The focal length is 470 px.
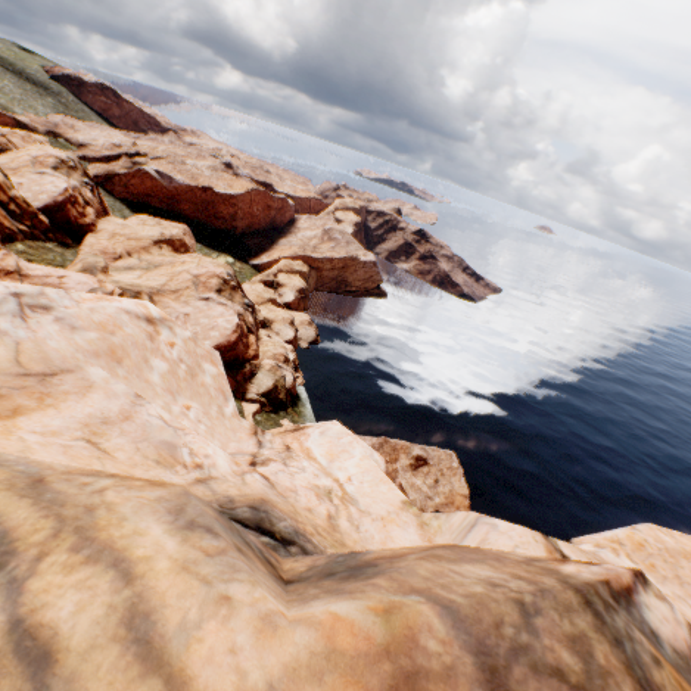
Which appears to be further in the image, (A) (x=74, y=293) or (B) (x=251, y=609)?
(A) (x=74, y=293)

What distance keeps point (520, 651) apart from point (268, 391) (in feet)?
135

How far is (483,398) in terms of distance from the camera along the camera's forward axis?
2676 inches

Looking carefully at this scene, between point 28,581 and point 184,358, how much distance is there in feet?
38.5

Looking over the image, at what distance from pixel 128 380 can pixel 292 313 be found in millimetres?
55839

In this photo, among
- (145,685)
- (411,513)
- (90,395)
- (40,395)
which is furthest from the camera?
(411,513)

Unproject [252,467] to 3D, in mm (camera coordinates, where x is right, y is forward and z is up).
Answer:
(-2431, 11788, -3176)

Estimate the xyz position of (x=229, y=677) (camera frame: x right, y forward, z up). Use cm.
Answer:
(-89, 337, -252)

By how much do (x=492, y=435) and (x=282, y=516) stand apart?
53987 millimetres

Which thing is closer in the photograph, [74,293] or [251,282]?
[74,293]

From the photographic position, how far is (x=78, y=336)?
11.6 metres

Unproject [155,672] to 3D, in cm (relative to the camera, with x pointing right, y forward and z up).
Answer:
(-143, 327, -246)

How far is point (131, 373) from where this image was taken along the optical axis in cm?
1238

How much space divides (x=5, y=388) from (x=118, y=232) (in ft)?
168

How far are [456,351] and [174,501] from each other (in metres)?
77.5

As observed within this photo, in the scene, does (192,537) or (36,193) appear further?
(36,193)

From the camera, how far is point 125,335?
13208 millimetres

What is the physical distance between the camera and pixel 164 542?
181 inches

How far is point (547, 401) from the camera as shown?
246ft

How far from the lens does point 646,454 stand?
70.1 m

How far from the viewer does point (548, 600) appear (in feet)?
16.0

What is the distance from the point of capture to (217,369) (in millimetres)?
16663

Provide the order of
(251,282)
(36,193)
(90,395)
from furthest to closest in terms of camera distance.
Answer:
(251,282) → (36,193) → (90,395)
